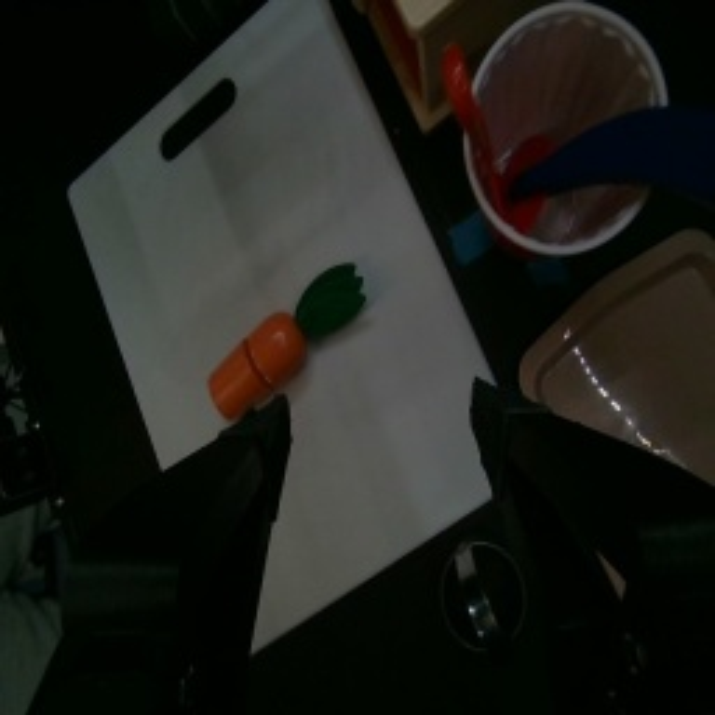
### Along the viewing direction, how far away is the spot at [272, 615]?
34.3 cm.

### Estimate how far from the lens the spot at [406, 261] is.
34.9 cm.

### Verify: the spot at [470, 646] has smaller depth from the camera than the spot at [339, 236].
Yes.

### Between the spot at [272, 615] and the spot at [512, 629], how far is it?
17.9 cm.

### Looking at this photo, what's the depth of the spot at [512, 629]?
29.3 cm.

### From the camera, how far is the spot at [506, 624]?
29.4 cm.

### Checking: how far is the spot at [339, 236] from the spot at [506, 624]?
25.0 cm.

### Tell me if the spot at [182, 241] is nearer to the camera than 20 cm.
No.

